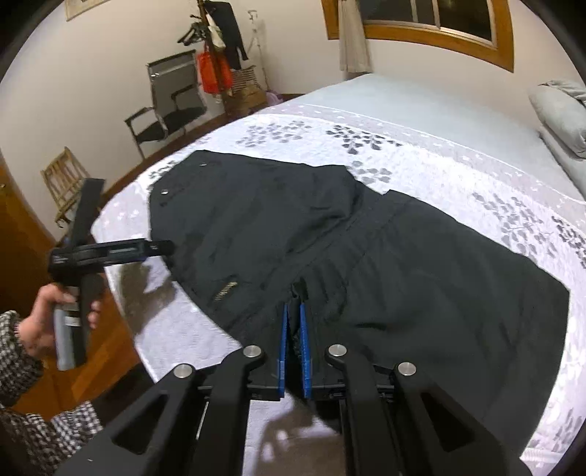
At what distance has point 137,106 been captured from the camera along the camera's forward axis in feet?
4.18

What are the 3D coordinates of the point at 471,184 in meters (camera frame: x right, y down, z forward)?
(0.344, -0.125, 0.318)

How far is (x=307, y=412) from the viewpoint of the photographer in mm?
152

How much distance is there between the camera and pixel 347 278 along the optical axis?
0.19 meters

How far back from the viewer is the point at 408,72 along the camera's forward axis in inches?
48.97

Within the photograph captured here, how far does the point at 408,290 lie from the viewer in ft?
0.55

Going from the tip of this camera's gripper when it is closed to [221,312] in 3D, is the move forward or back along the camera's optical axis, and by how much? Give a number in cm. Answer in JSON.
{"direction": "forward", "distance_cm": 7.5}

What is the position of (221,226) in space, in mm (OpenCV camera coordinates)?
(-88, -27, 264)

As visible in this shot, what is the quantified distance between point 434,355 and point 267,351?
0.14m

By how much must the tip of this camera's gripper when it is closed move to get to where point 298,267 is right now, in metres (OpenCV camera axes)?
(0.004, -0.020, 0.081)

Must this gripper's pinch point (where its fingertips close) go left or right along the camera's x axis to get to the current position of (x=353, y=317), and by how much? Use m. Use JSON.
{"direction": "right", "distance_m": 0.048}

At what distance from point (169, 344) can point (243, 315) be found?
0.11 metres

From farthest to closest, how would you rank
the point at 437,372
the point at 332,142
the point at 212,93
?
1. the point at 212,93
2. the point at 332,142
3. the point at 437,372

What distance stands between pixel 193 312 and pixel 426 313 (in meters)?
0.23

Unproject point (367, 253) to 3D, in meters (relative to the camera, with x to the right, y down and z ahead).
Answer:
(0.071, 0.004, 0.203)

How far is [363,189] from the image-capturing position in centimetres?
26.8

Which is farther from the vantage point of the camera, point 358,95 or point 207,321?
point 358,95

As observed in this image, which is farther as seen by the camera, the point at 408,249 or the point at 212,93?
the point at 212,93

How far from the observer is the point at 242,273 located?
0.717 feet

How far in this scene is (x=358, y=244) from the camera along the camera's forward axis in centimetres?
21.2

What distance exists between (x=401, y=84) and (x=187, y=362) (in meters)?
1.47

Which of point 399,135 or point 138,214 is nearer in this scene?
point 138,214

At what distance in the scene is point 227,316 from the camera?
0.20 m

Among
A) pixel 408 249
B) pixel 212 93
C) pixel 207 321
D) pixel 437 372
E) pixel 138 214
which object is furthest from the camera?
pixel 212 93

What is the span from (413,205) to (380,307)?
11.9 centimetres

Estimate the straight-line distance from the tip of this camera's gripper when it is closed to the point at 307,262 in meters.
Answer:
0.09

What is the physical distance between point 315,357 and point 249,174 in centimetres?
29.3
